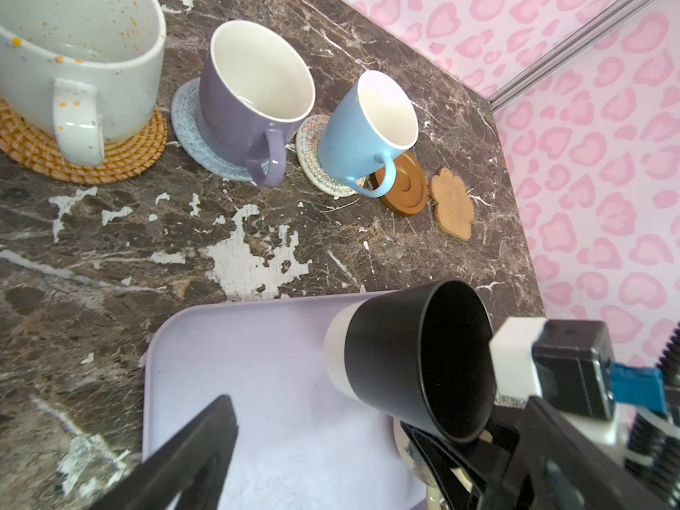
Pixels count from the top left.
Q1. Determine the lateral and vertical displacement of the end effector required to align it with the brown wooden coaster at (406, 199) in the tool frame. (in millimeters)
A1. 50 mm right, 61 mm down

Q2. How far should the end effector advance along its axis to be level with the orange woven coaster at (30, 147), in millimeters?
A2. 158 mm

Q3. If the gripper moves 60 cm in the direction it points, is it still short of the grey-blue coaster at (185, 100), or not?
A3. No

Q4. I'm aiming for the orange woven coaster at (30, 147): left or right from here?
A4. Left

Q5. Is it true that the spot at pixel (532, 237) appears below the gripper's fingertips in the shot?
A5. No

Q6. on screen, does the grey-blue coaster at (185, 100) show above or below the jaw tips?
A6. Above

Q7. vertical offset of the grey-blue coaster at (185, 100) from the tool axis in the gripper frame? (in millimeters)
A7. 71 mm up

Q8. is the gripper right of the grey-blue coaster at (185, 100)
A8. Yes

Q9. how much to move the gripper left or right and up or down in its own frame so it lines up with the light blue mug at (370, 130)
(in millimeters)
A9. 1 mm left, 47 mm up

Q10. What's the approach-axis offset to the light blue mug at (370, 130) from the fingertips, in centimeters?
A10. 24.1 cm

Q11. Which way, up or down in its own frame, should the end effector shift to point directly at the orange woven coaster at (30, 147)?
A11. Up

